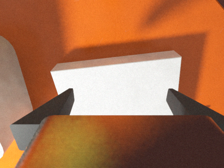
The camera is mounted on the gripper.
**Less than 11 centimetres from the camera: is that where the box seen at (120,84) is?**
No.

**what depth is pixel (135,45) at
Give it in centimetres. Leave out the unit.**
21.2

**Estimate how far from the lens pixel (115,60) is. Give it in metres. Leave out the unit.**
0.206

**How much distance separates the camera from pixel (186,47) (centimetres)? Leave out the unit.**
21.3

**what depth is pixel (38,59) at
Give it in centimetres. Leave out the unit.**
22.2

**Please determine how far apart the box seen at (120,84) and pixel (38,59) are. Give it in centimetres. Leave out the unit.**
12.4

